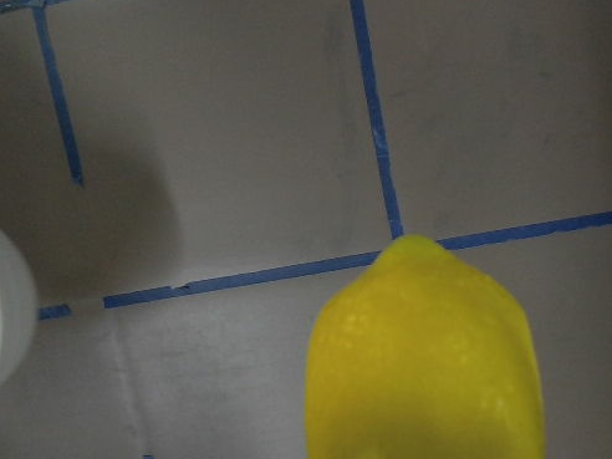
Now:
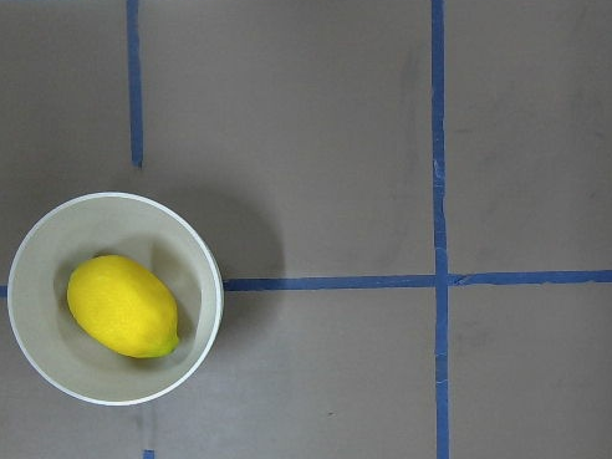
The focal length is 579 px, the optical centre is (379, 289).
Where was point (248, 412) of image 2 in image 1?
[232, 408]
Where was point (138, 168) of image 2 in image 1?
[80, 185]
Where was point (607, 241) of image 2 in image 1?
[569, 187]
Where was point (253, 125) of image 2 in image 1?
[183, 123]
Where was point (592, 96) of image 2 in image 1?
[533, 32]
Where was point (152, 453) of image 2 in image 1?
[151, 457]
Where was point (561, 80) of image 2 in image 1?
[496, 20]
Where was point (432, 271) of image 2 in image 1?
hidden
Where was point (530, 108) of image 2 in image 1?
[467, 57]
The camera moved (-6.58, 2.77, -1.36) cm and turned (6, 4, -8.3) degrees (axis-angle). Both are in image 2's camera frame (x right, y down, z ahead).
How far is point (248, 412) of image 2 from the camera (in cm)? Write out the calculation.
In image 1: (232, 408)
Lens distortion: small
Corrected for the turn = (232, 408) rotated by (-6, -4, 8.3) degrees = (163, 449)
Shift in x = 163 − 248 = -85 px
Pixels from centre = 163 − 379 = -216 px
Depth = (focal length × move right − pixels from centre × move ahead) ÷ shift = (579 × (-6.58) − (-216) × (-1.36)) ÷ (-85) = (-3809.82 − 293.76) ÷ (-85) = -4103.58 ÷ (-85) = 48.3 cm
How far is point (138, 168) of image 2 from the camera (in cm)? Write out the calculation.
In image 1: (80, 185)
Lens distortion: small
Corrected for the turn = (80, 185) rotated by (-6, -4, 8.3) degrees = (47, 198)
Shift in x = 47 − 138 = -91 px
Pixels from centre = 47 − 379 = -332 px
Depth = (focal length × move right − pixels from centre × move ahead) ÷ shift = (579 × (-6.58) − (-332) × (-1.36)) ÷ (-91) = (-3809.82 − 451.52) ÷ (-91) = -4261.34 ÷ (-91) = 46.8 cm
